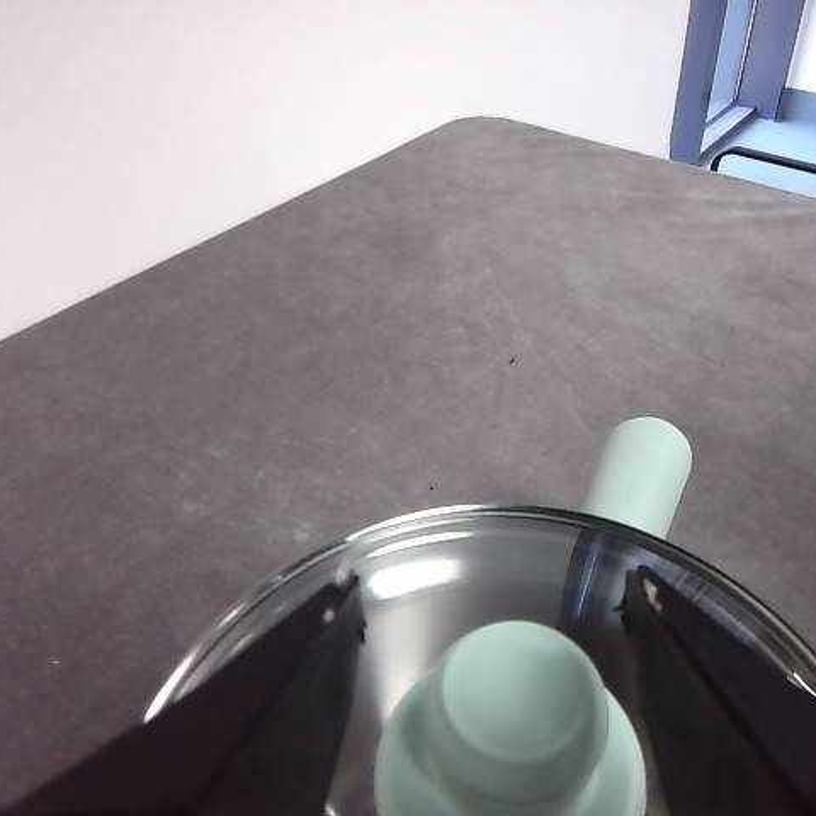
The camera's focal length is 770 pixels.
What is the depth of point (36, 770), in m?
0.297
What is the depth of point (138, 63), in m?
0.519
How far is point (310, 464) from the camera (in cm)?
42.7
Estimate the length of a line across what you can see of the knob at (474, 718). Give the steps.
Real size ≈ 4.5 cm
Edges: (390, 718), (628, 718)
Size in pixels = 628 − 390 = 238 px
